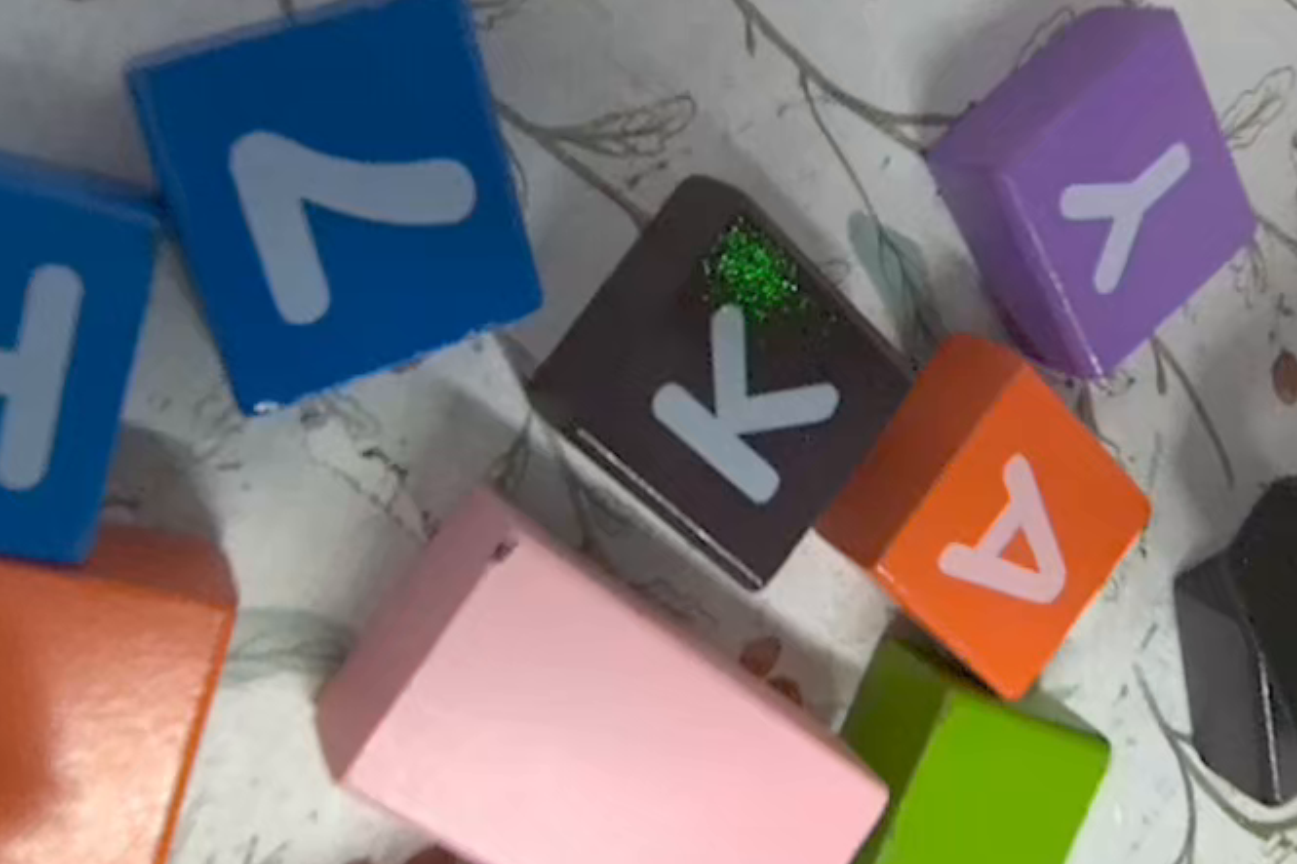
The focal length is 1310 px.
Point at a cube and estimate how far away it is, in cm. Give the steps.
Pixel: (324, 123)
Opposite edges: (180, 243), (503, 137)
Span in pixels = sqrt((503 - 180)^2 + (243 - 137)^2) = 340 px
Real span: about 2.9 cm
Depth = focal length * real span / span in pixels = 1310 * 2.9 / 340 = 11.2 cm
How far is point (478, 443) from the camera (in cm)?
14.0
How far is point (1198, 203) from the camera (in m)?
0.15
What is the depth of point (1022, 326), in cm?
16.0
